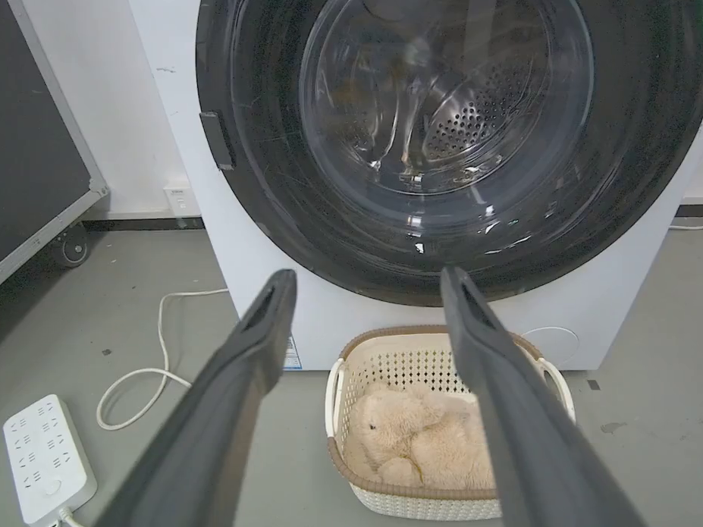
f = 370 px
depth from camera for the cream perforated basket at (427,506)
42.9 cm
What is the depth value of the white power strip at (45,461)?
61.5 cm
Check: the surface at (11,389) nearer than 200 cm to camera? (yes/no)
Yes
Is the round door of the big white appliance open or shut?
Shut
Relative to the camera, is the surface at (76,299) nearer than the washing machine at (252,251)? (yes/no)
No
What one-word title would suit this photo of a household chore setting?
Laundry
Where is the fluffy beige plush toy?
The plush toy is in the cream basket on the floor.
